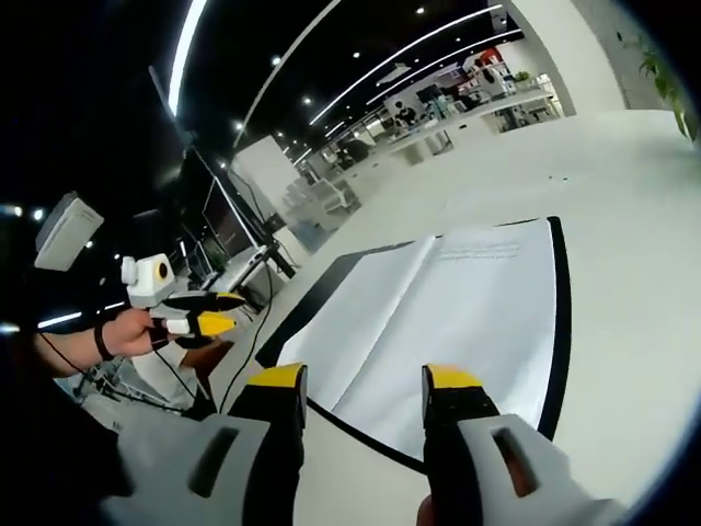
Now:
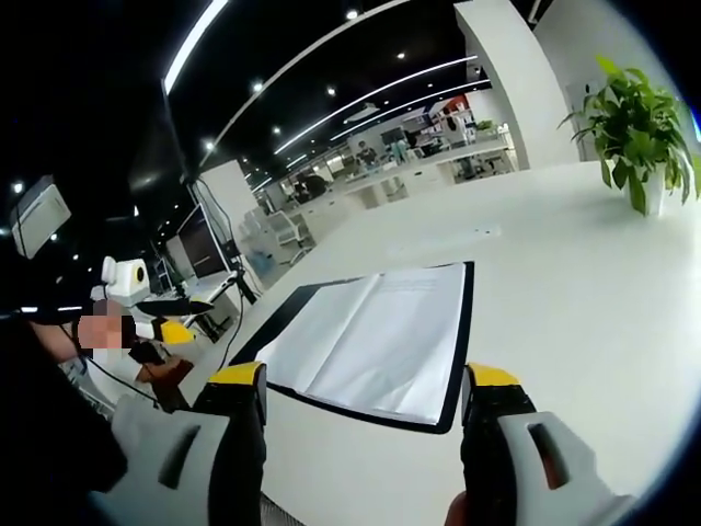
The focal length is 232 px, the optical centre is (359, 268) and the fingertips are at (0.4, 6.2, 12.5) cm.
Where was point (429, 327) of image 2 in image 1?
[517, 304]
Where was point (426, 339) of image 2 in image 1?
[514, 320]
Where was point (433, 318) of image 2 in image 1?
[520, 292]
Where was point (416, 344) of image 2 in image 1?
[502, 328]
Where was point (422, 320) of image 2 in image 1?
[505, 295]
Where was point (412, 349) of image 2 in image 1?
[496, 334]
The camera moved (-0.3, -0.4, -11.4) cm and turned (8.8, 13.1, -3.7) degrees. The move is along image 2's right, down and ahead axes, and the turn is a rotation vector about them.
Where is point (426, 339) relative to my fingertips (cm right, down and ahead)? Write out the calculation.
Match in image 1: (514, 320)
Lens distortion: too large to triangulate
Estimated depth ≈ 28.8 cm
Right of the camera ≈ 8.9 cm
Down from the camera ≈ 9.4 cm
From the fingertips = (right, down, depth) - fingertips = (8.9, 9.4, 28.8) - (0.4, 6.2, 12.5) = (8.5, 3.2, 16.3) cm
Between the fingers? no
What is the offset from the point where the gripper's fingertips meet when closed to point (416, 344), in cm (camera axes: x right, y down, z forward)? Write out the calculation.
Match in image 1: (502, 328)
Lens distortion: too large to triangulate
Estimated depth ≈ 28.6 cm
Right of the camera ≈ 7.6 cm
Down from the camera ≈ 10.0 cm
From the fingertips = (right, down, depth) - fingertips = (7.6, 10.0, 28.6) - (0.4, 6.2, 12.5) = (7.2, 3.8, 16.1) cm
Between the fingers? no
